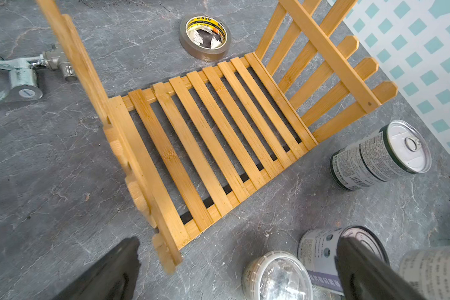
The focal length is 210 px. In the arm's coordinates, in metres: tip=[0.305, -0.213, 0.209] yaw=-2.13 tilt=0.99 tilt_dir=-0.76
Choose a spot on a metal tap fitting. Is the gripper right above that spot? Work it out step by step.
Metal tap fitting: pixel (17, 77)
Spot straight below the gripper: (191, 252)
Error right in the image ≈ -0.234 m
Error up in the image ≈ 0.179 m
Image right, in the arm's axes = (cos(yaw), sin(yaw)) = (cos(-2.13), sin(-2.13)) = (-0.531, -0.848)
Image up, in the arm's axes = (-sin(yaw), cos(yaw)) = (0.848, -0.531)
Move = error right · image right + error up · image up = -0.234 · (-0.531, -0.848) + 0.179 · (0.848, -0.531) = (0.276, 0.103) m
New position = tip + move = (0.305, -0.213) + (0.276, 0.103) = (0.581, -0.110) m
Distance to move = √(0.276² + 0.103²) = 0.295 m
Lined up (within 0.02 m)? 0.295 ≥ 0.02, so no
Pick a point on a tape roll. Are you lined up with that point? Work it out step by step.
Tape roll: pixel (206, 37)
Spot straight below the gripper: (191, 252)
Error right in the image ≈ -0.007 m, ignoring height (the point only appears right of the landing spot because of the viewpoint)
Error up in the image ≈ 0.354 m
Image right, in the arm's axes = (cos(yaw), sin(yaw)) = (cos(-2.13), sin(-2.13)) = (-0.531, -0.848)
Image up, in the arm's axes = (-sin(yaw), cos(yaw)) = (0.848, -0.531)
Move = error right · image right + error up · image up = -0.007 · (-0.531, -0.848) + 0.354 · (0.848, -0.531) = (0.304, -0.182) m
New position = tip + move = (0.305, -0.213) + (0.304, -0.182) = (0.609, -0.395) m
Distance to move = √(0.304² + (-0.182)²) = 0.354 m
Lined up (within 0.02 m)? 0.354 ≥ 0.02, so no
